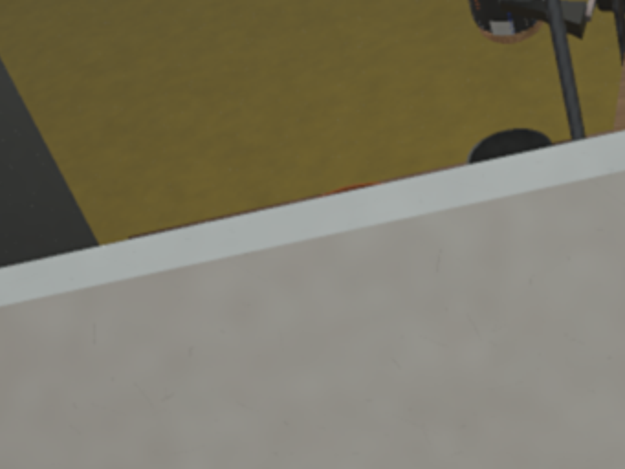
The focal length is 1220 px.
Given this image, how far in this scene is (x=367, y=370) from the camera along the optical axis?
1.358ft

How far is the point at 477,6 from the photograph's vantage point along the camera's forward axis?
1.270m

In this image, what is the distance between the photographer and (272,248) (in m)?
0.382

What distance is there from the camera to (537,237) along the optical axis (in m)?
0.376
